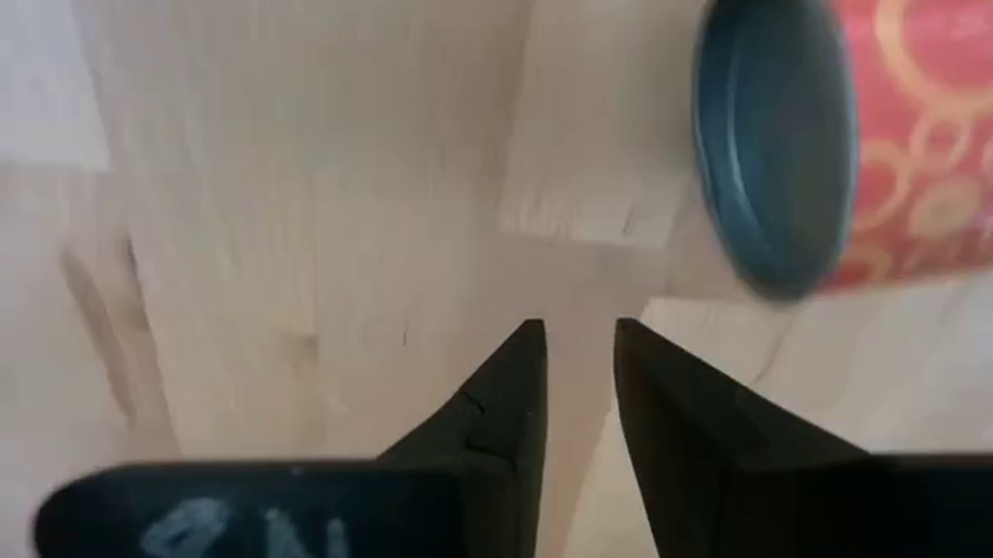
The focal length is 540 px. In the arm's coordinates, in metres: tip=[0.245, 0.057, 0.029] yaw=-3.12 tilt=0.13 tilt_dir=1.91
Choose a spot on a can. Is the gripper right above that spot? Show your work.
Can: pixel (880, 62)
Where the gripper would land: (562, 264)
Error right in the picture ≈ 0.033 m
Error up in the picture ≈ 0.057 m
Picture right, in the arm's axes = (cos(yaw), sin(yaw)) = (cos(-3.12), sin(-3.12)) = (-1.000, -0.022)
Picture up, in the arm's axes = (-sin(yaw), cos(yaw)) = (0.022, -1.000)
Move = error right * picture right + error up * picture up = 0.033 * (-1.000, -0.022) + 0.057 * (0.022, -1.000) = (-0.032, -0.058) m
Target = tip + move = (0.245, 0.057) + (-0.032, -0.058) = (0.213, -0.001) m
Distance to move = sqrt((-0.032)^2 + (-0.058)^2) = 0.066 m
Lined up (within 0.02 m)? 0.066 >= 0.02, so no
